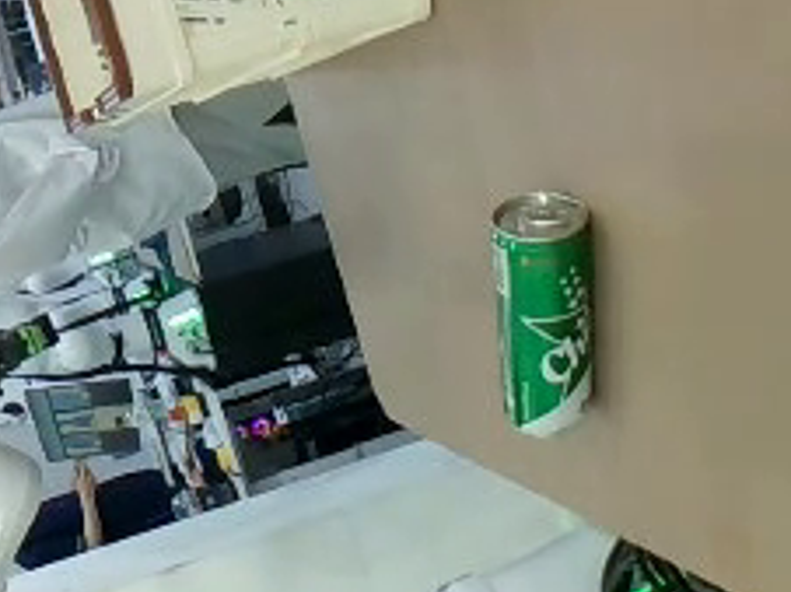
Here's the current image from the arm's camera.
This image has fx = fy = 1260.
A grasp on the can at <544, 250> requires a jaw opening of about 5.0 cm.
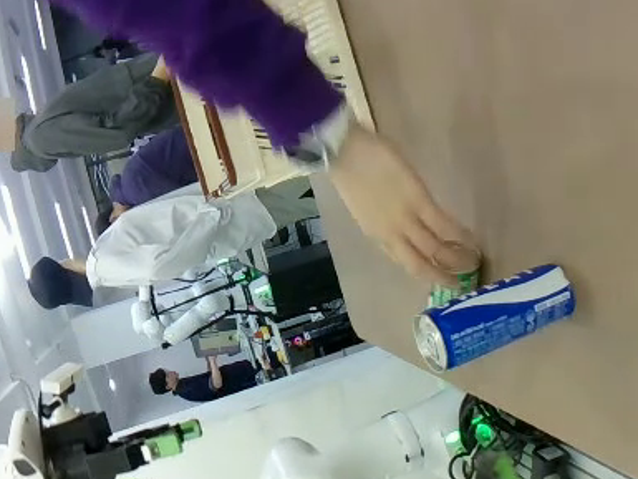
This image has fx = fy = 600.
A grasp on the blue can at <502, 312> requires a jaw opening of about 5.0 cm.
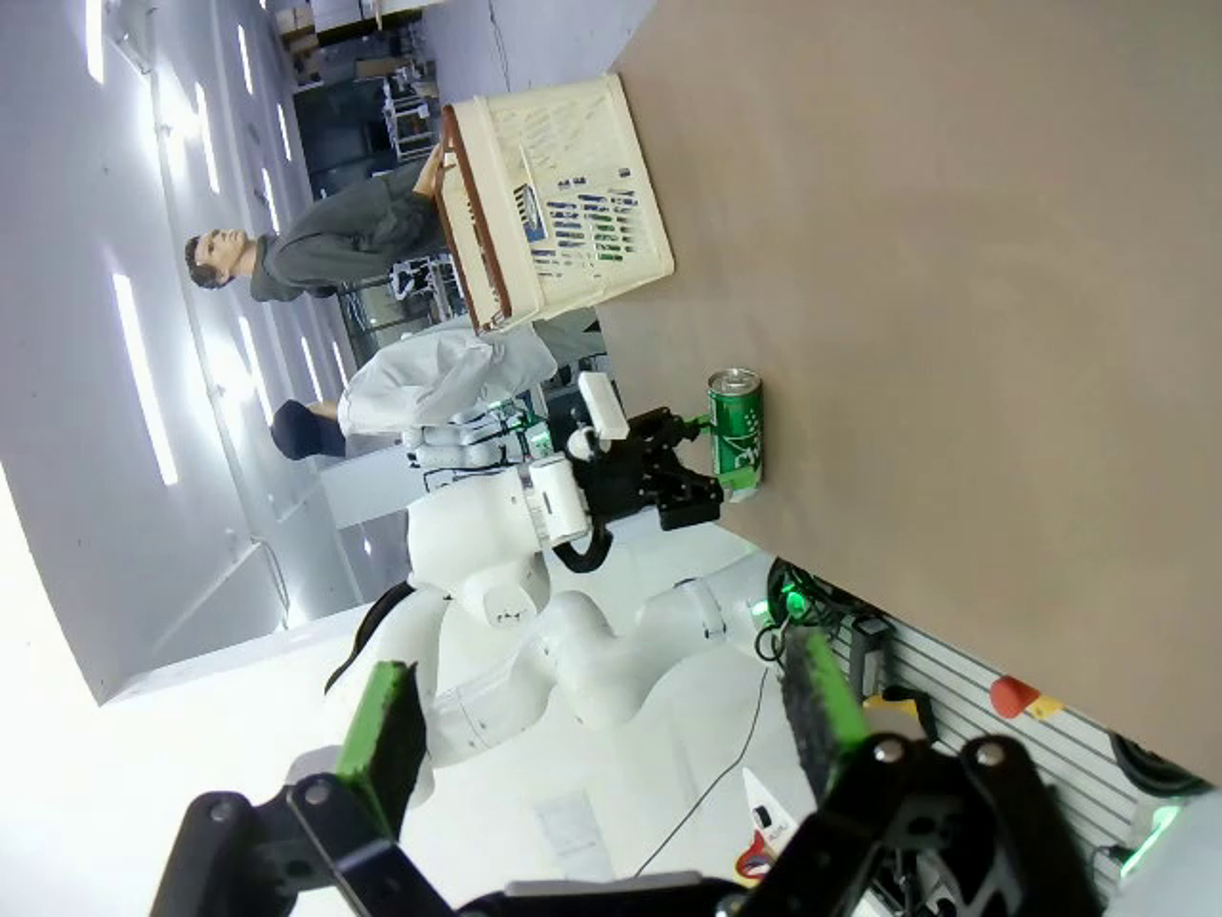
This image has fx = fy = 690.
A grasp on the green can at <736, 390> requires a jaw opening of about 4.8 cm.
